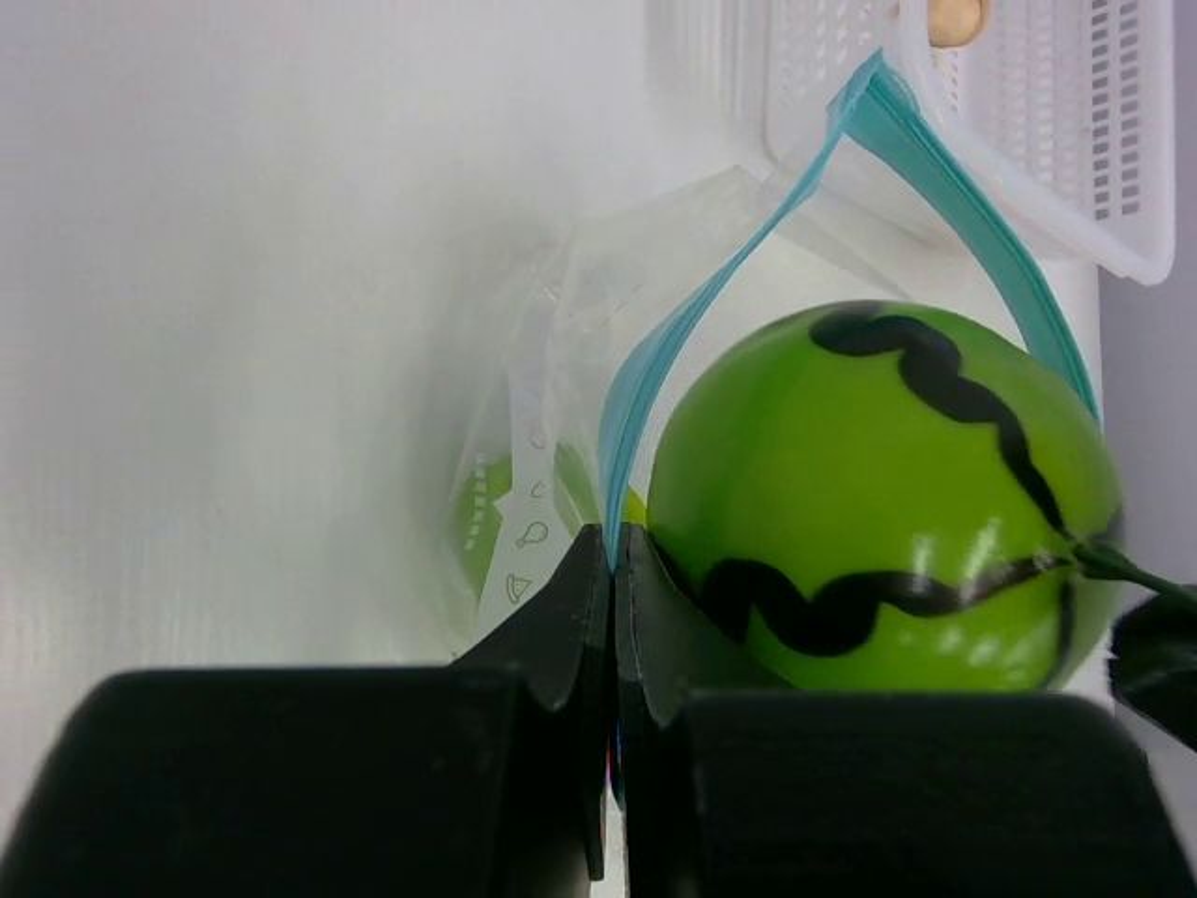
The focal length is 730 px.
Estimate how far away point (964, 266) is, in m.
0.470
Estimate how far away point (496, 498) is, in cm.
24.9
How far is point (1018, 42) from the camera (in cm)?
46.4
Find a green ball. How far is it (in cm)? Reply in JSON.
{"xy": [879, 496], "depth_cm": 10.3}
